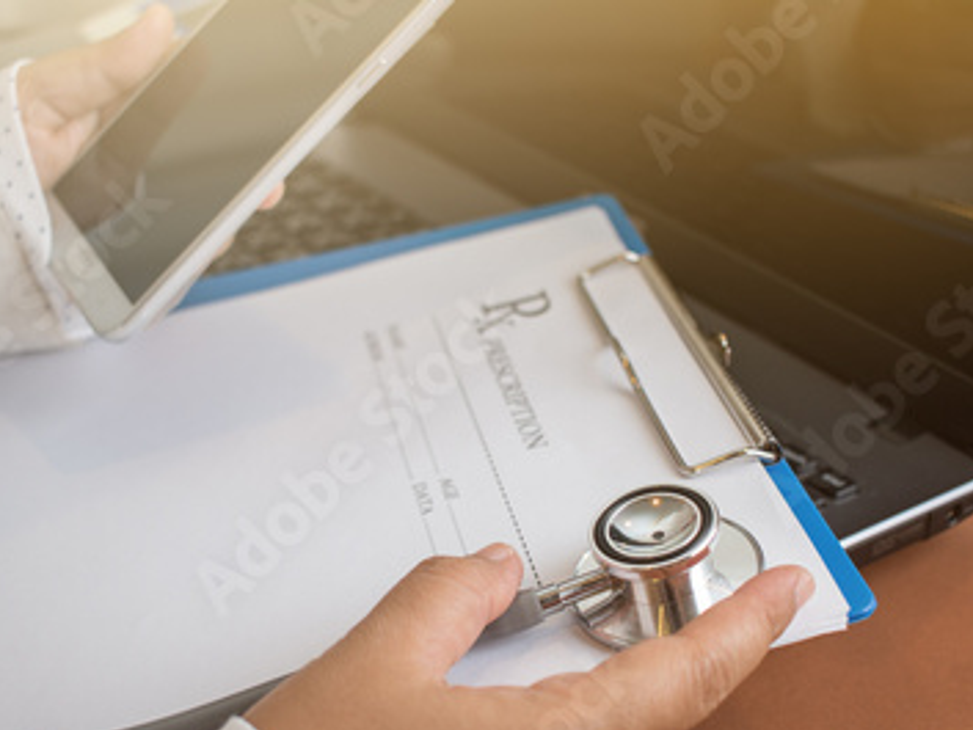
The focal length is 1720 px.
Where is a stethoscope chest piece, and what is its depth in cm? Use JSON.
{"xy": [662, 563], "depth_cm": 41.9}
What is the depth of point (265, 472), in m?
0.52
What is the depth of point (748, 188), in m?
0.59
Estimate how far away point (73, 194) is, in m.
0.59
